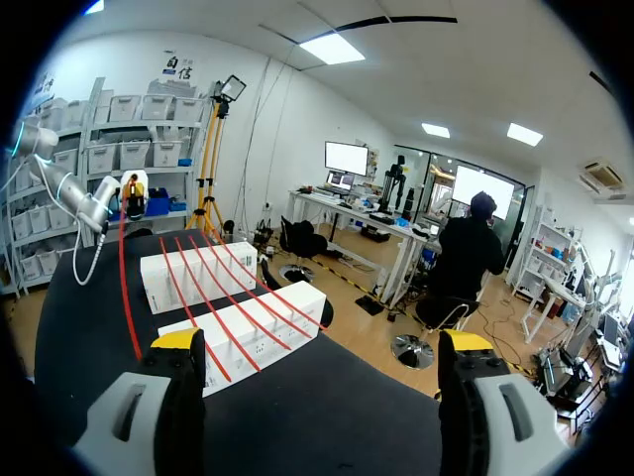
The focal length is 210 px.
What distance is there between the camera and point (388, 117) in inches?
156.14

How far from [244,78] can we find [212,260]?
8.828 ft

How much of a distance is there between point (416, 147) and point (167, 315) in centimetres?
647.0

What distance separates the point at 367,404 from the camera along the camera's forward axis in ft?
0.858

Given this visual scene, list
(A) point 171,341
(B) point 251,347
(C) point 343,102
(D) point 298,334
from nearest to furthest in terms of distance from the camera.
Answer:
(A) point 171,341
(B) point 251,347
(D) point 298,334
(C) point 343,102

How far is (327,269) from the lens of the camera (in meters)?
2.433

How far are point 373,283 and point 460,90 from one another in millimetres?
2776

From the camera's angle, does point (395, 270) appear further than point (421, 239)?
Yes

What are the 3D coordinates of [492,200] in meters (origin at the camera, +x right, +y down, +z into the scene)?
(1.157, -0.285, 1.045)

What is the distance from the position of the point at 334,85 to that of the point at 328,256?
2.913 m

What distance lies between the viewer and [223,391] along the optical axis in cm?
23.4

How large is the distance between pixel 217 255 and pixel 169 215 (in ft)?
5.283

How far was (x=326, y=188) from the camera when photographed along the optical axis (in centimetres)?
261.1

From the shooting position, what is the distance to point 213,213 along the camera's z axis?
7.890ft

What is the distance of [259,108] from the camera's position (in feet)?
7.486

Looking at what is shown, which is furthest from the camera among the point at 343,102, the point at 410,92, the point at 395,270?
the point at 343,102

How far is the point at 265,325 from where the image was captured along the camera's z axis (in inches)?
10.62

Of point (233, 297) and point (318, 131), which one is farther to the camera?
point (318, 131)

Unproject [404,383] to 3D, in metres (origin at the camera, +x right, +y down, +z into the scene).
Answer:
(0.539, 0.918, 1.063)

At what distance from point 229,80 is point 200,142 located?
0.622 meters

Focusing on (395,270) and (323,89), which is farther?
(323,89)

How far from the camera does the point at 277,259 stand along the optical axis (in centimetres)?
243.1

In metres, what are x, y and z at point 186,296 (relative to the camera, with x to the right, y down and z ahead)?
(-0.295, 0.116, 0.375)
